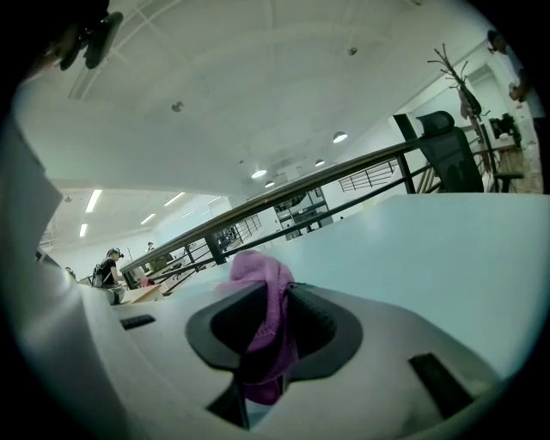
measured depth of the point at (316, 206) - 775 cm
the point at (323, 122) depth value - 379 cm
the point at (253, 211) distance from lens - 74 cm
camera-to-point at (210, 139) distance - 291 cm
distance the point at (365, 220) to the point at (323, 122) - 490 cm
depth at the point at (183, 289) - 48 cm
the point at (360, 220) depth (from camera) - 48 cm
